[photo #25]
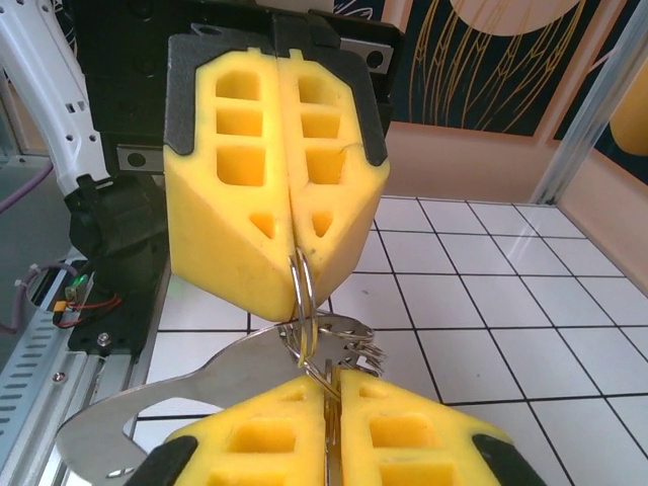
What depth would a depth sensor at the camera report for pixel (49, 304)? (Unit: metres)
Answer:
0.440 m
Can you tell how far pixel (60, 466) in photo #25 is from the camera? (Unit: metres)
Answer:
0.321 m
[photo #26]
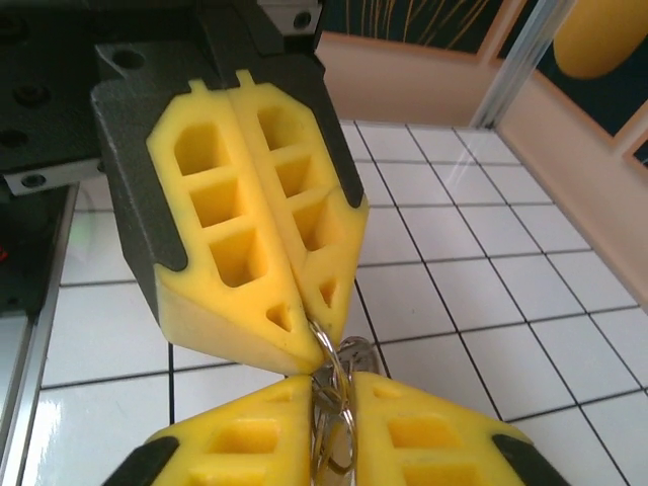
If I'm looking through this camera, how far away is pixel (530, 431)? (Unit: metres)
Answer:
0.386 m
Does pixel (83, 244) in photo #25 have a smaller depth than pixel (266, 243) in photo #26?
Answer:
Nope
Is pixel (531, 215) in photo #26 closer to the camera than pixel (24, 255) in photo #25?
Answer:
Nope
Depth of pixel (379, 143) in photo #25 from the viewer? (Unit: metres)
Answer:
0.097 m
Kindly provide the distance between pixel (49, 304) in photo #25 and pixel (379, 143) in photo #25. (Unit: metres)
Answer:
0.476 m
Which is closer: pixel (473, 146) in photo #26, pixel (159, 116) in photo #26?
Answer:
Pixel (159, 116) in photo #26
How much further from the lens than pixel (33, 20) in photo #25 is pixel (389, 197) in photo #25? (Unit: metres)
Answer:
0.386 m
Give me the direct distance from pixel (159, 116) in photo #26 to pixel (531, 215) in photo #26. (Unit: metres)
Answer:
0.654 m
